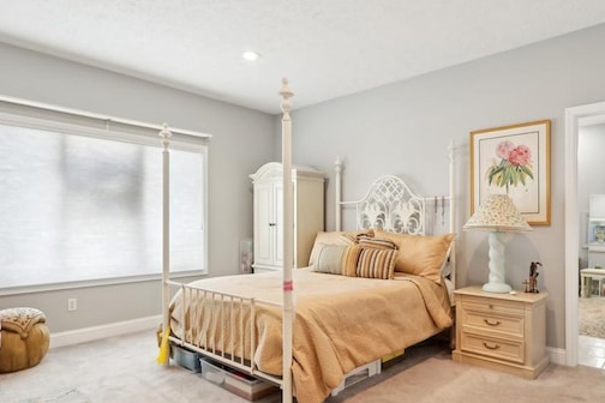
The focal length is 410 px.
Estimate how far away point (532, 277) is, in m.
3.320
